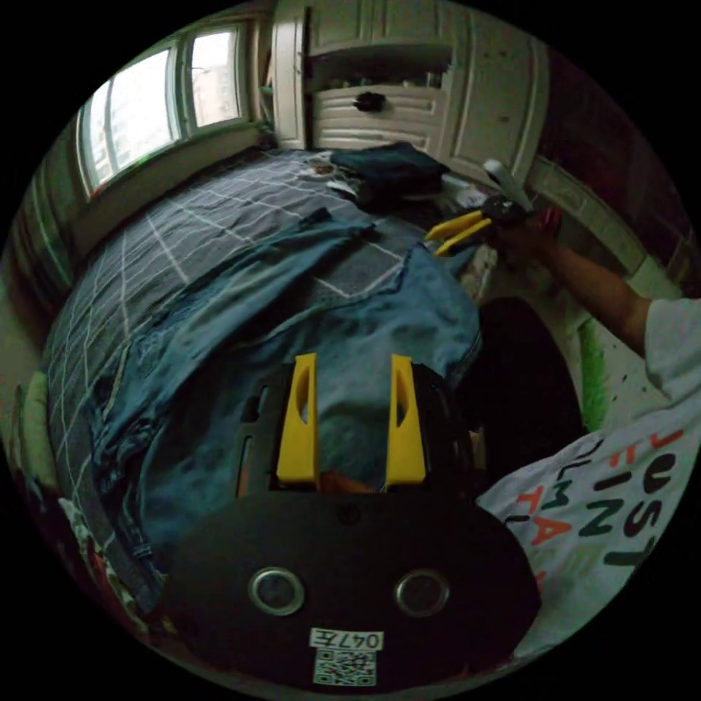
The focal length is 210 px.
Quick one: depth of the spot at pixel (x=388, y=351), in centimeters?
36.5 centimeters.
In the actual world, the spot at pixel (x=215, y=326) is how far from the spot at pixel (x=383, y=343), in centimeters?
33.2 centimeters.
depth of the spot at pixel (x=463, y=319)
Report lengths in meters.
0.371 meters.
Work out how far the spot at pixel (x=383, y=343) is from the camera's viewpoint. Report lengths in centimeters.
37.6 centimeters.
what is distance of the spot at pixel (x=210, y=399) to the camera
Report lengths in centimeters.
28.6 centimeters.
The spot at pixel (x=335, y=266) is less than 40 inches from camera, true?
Yes.
